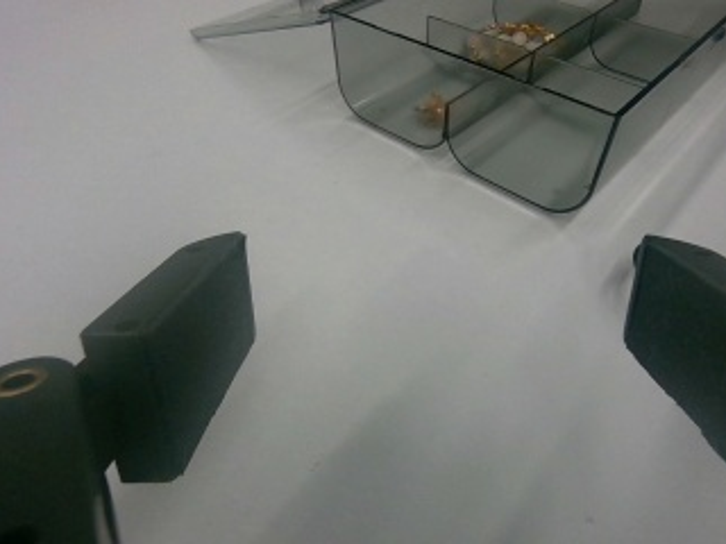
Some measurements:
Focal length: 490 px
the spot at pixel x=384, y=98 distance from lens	8.0 in.
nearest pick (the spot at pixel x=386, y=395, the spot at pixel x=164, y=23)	The spot at pixel x=386, y=395.
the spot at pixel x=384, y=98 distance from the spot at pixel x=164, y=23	7.4 in.
